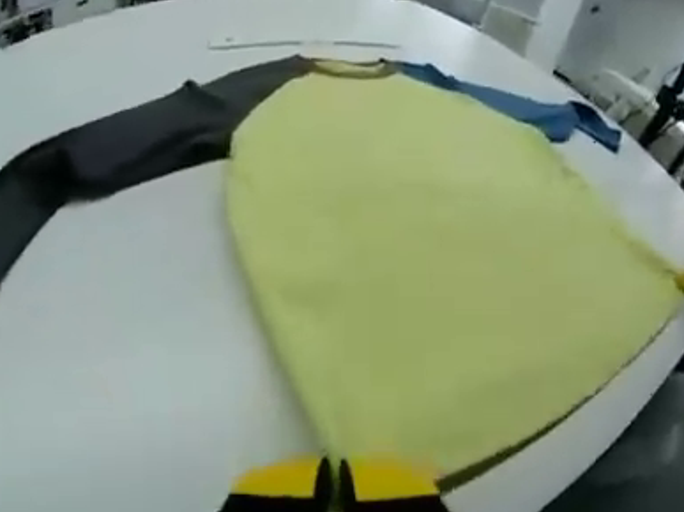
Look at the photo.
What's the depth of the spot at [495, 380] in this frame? Approx. 16.7 cm.
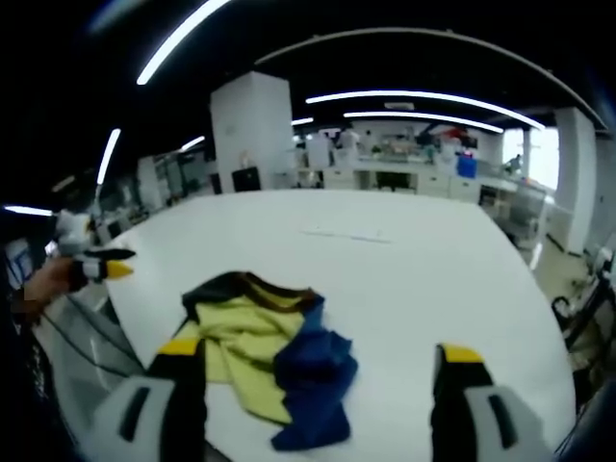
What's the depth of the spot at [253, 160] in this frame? Approx. 265.3 cm.
